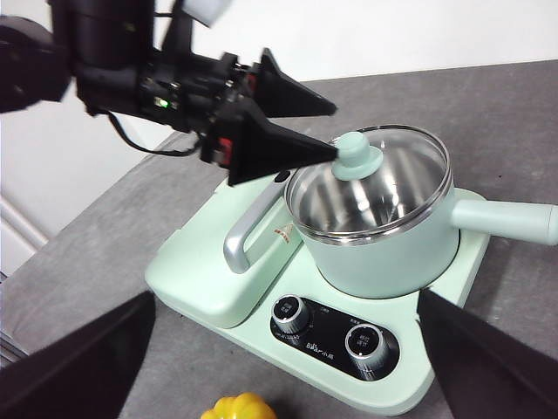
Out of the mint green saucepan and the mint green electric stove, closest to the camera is the mint green saucepan.
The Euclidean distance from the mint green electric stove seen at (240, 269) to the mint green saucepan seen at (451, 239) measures 215 mm.
